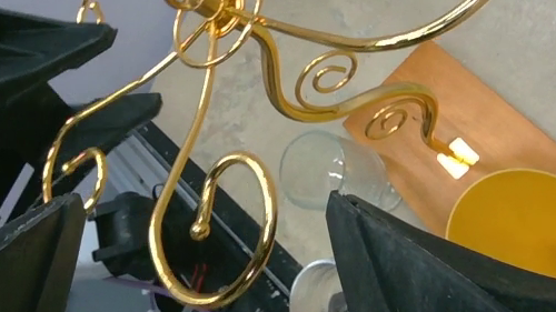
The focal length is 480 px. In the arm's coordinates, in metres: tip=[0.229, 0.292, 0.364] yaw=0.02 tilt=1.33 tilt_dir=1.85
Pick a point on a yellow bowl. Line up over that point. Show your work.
Yellow bowl: pixel (526, 218)
Spot straight below the gripper: (533, 256)
Gap right in the image ≈ 0.026 m
Gap up in the image ≈ 0.014 m
Image right, in the arm's axes = (cos(yaw), sin(yaw)) = (cos(0.02), sin(0.02)) = (1.000, 0.020)
Image up, in the arm's axes = (-sin(yaw), cos(yaw)) = (-0.020, 1.000)
Move = gap right × image right + gap up × image up = 0.026 × (1.000, 0.020) + 0.014 × (-0.020, 1.000) = (0.026, 0.015) m
New position = tip + move = (0.229, 0.292) + (0.026, 0.015) = (0.255, 0.307) m
Distance to move = √(0.026² + 0.015²) = 0.030 m
Lined up already (within 0.02 m)? 0.030 ≥ 0.02, so no
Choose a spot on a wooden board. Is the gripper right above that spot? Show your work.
Wooden board: pixel (479, 120)
Spot straight below the gripper: (533, 256)
Gap right in the image ≈ -0.009 m
Gap up in the image ≈ 0.109 m
Image right, in the arm's axes = (cos(yaw), sin(yaw)) = (cos(0.02), sin(0.02)) = (1.000, 0.020)
Image up, in the arm's axes = (-sin(yaw), cos(yaw)) = (-0.020, 1.000)
Move = gap right × image right + gap up × image up = -0.009 × (1.000, 0.020) + 0.109 × (-0.020, 1.000) = (-0.011, 0.109) m
New position = tip + move = (0.229, 0.292) + (-0.011, 0.109) = (0.218, 0.401) m
Distance to move = √((-0.011)² + 0.109²) = 0.110 m
Lined up (within 0.02 m)? 0.110 ≥ 0.02, so no
